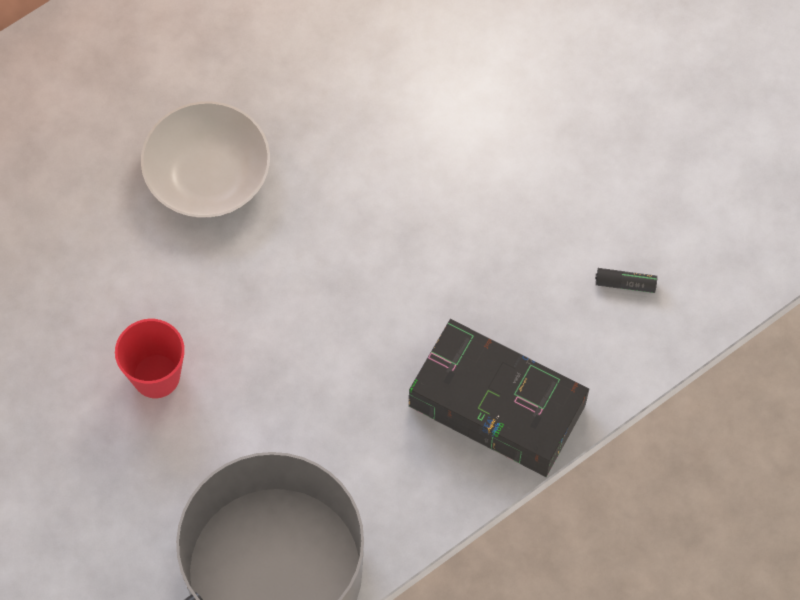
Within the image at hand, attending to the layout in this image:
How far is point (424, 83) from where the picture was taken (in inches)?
108.89

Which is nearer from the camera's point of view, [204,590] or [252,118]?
[204,590]

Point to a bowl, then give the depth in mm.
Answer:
(205, 159), 2720 mm

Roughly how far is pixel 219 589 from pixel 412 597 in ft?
3.229

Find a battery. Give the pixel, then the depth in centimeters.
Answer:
[626,280], 264.5 centimeters

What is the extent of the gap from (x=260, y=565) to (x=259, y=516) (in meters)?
0.057

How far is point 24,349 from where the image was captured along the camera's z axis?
2.629m

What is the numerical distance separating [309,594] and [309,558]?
0.041 m

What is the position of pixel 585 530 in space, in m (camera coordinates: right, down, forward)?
(0.286, 0.355, 3.509)

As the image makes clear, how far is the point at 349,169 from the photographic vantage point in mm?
2720

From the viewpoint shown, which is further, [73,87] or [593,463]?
[593,463]

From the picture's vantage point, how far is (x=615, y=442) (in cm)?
356.5

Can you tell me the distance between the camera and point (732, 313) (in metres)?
2.651

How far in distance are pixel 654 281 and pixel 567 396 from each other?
0.635 feet

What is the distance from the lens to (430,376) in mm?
2557

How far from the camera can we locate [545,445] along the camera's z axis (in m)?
2.526

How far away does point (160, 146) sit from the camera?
8.882 feet

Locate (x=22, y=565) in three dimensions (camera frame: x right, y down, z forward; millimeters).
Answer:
(-419, 295, 2530)
